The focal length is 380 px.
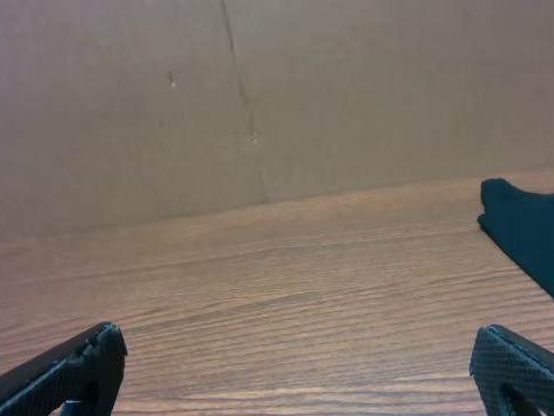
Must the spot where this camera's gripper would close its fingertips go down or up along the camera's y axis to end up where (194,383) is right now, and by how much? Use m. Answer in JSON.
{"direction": "down", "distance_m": 0.118}

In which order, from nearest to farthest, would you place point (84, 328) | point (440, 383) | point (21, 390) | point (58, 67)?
point (21, 390), point (440, 383), point (84, 328), point (58, 67)

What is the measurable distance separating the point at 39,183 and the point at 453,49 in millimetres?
705

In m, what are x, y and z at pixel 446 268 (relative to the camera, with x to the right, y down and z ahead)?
(0.185, 0.066, 0.398)

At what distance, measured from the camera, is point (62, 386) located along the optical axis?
74 millimetres

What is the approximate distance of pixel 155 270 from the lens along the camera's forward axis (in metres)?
0.52

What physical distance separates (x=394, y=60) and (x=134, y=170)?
0.45m

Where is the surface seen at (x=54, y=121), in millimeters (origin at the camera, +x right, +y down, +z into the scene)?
(-354, -138, 615)

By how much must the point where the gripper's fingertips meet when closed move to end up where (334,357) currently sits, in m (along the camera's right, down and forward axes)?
(0.045, 0.095, 0.227)

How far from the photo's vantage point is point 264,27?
20.73 inches

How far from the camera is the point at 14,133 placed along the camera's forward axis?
24.80 inches

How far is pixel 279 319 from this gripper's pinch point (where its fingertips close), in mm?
297

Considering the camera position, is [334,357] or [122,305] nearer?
[334,357]

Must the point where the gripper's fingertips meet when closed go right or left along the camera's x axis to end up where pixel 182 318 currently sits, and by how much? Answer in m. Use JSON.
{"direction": "left", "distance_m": 0.107}

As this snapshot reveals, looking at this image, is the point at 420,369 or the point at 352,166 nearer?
the point at 420,369

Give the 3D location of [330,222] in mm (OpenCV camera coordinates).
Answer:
(80, 21, 547)

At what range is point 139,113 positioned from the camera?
598 millimetres

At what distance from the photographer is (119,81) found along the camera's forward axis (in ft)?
1.89

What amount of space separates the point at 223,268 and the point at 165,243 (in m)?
0.15

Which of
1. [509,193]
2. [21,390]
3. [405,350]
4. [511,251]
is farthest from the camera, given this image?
[509,193]

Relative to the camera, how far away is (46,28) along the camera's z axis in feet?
1.80

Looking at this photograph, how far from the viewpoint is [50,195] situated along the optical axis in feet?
2.23

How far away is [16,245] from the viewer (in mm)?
702

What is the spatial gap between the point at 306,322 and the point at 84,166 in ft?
1.59

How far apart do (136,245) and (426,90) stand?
0.51 metres

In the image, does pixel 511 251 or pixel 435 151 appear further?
pixel 435 151

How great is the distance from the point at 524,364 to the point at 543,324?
30.1 centimetres
